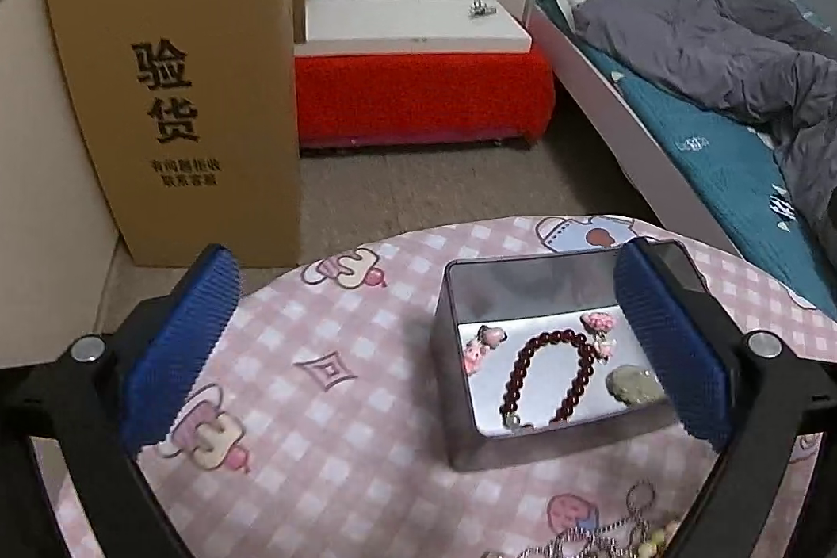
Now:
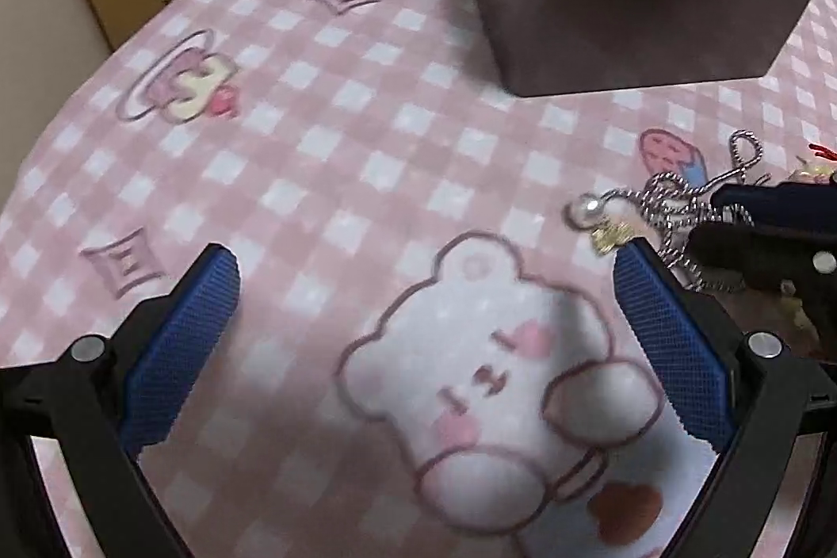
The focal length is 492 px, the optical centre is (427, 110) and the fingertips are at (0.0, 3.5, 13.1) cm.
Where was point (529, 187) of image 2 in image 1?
[457, 544]
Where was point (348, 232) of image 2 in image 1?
out of view
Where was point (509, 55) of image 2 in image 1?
[456, 441]
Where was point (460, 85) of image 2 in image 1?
[416, 464]
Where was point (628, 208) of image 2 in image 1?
[529, 556]
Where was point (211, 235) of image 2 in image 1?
out of view
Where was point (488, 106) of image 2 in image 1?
[435, 483]
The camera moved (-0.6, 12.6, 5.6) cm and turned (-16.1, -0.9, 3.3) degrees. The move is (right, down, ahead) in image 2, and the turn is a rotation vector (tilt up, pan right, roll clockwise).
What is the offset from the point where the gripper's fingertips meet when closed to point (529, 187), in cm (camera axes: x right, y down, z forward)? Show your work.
In image 1: (457, 544)
Lens distortion: too large to triangulate
Depth by eye ~ 15.9 cm
Right of the camera = (x - centre x) * depth / focal length = (529 - 427) * 15.9 / 492 = 3.3 cm
Down from the camera = (y - centre y) * depth / focal length = (187 - 110) * 15.9 / 492 = 2.5 cm
From the fingertips = (right, down, depth) - fingertips = (3.3, 2.5, 15.9) - (0.0, 3.5, 13.1) = (3.3, -1.0, 2.8) cm
Between the fingers? no
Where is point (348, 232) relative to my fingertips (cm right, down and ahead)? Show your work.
In image 1: out of view, so can't triangulate
Depth by eye ~ 14.6 cm
Right of the camera = (x - centre x) * depth / focal length = (348 - 427) * 14.6 / 492 = -2.3 cm
Down from the camera = (y - centre y) * depth / focal length = (232 - 110) * 14.6 / 492 = 3.6 cm
From the fingertips = (right, down, depth) - fingertips = (-2.3, 3.6, 14.6) - (0.0, 3.5, 13.1) = (-2.3, 0.1, 1.5) cm
Between the fingers? maybe
